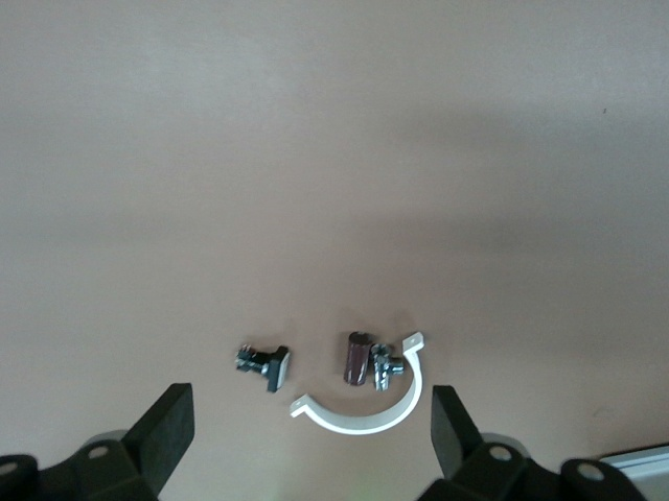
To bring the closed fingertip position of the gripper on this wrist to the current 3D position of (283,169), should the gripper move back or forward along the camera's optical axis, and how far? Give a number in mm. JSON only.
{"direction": "forward", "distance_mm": 265}

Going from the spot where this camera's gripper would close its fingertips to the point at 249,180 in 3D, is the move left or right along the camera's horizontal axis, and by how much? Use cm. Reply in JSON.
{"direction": "left", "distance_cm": 8.5}

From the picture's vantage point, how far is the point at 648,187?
419 millimetres

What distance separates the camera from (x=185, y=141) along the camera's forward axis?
1.384 feet

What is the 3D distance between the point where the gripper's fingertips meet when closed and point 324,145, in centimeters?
30.8

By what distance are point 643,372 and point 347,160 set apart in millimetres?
455

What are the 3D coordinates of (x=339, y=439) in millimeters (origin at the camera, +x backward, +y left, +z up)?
(-566, -2, -260)

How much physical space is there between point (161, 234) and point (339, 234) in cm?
20.3

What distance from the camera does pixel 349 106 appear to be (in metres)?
0.403

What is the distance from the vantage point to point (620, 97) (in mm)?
389

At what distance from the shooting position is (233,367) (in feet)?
1.730

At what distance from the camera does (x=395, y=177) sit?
16.82 inches

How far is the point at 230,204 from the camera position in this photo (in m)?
0.445

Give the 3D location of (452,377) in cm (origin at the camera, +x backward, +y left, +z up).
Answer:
(-51.9, -14.7, -15.7)

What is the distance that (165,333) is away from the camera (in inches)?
20.13

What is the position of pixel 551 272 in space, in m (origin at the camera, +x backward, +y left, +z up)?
(-0.459, -0.243, -0.020)

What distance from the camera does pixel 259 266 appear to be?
472mm

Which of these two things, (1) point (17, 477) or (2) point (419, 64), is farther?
(2) point (419, 64)

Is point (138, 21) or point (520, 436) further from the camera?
point (520, 436)

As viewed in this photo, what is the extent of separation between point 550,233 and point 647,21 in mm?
208

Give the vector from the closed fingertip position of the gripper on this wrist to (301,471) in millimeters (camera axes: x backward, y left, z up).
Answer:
(-426, 43, -255)

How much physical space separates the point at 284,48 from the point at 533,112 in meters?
0.251

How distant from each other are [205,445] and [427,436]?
315 mm

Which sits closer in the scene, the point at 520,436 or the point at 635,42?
the point at 635,42

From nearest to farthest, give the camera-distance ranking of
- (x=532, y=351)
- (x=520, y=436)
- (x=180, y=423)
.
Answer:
(x=180, y=423)
(x=532, y=351)
(x=520, y=436)

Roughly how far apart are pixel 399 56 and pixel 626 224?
30.2 cm

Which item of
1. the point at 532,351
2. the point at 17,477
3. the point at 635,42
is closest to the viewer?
the point at 17,477
